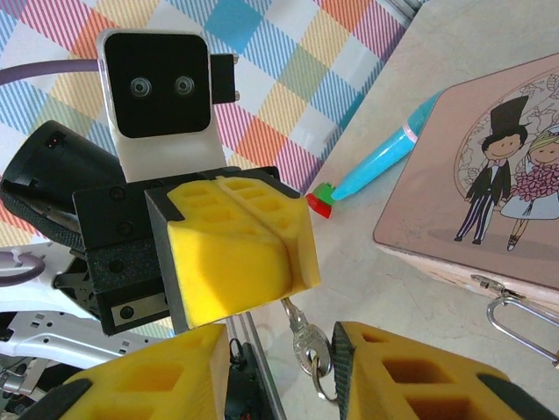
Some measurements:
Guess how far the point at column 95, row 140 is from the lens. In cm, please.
Approx. 66.5 cm.
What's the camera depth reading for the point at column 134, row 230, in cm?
Approx. 14.7 cm.
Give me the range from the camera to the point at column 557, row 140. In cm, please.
Approx. 22.2 cm.
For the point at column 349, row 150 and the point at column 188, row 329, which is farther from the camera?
The point at column 349, row 150.
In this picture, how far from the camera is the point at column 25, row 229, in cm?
Approx. 65.5 cm.
